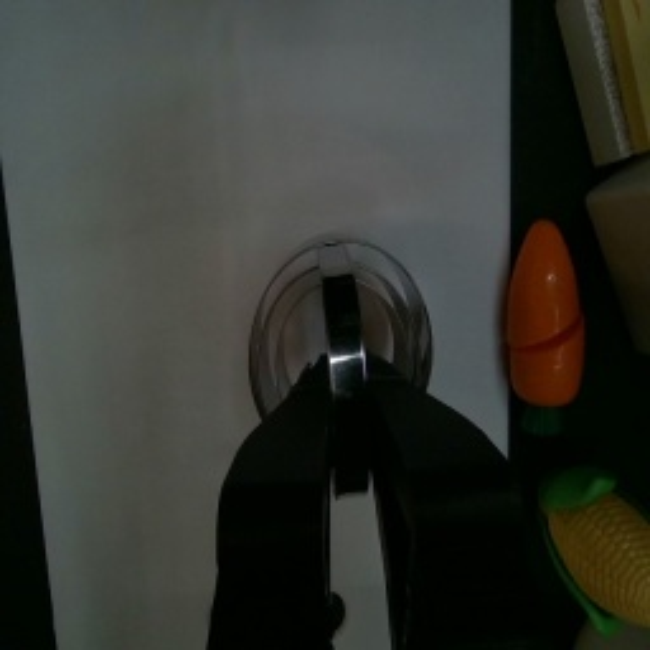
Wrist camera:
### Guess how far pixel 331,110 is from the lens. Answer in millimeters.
I'd say 202 millimeters.

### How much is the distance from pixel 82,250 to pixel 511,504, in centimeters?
roughly 21.8 centimeters

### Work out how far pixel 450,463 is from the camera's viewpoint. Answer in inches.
I'd say 3.0 inches.

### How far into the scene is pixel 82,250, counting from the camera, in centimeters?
I'd estimate 20.8 centimeters.

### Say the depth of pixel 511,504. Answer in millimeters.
Roughly 71 millimeters.

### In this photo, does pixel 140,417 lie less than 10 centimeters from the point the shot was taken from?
No.

